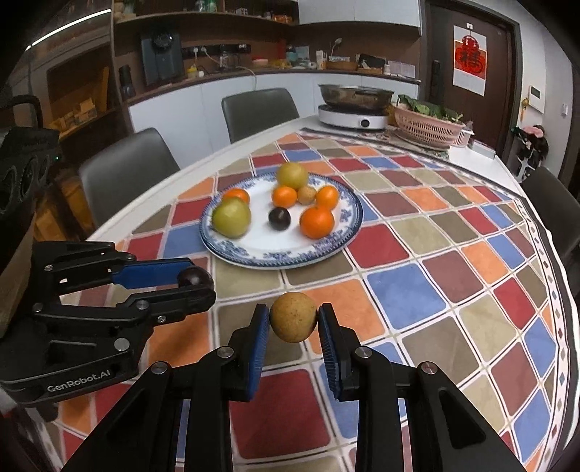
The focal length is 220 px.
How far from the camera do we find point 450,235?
25.4 cm

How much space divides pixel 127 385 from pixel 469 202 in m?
0.556

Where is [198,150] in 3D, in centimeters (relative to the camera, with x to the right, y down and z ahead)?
(-47.2, -49.3, 96.2)

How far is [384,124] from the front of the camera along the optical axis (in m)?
0.594

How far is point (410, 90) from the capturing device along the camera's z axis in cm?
118.9

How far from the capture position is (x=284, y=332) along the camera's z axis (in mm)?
114

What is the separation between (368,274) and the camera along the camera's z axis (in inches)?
8.59

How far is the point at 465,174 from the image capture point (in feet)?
1.354

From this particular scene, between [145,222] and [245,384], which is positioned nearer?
[245,384]

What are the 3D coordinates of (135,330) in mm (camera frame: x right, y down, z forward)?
(-69, 35, 76)

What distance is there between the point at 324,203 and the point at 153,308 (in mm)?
239

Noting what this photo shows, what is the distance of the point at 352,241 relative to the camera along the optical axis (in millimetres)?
253

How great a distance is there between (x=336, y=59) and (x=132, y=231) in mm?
2066

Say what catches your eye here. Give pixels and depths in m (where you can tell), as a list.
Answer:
- dull tan round fruit (293, 317): 0.113 m
- red poster (469, 60)

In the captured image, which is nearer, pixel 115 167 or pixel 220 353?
pixel 220 353

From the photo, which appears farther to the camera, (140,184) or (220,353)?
(140,184)

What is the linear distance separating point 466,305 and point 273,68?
1.920m

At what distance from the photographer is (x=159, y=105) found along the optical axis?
2.219 feet
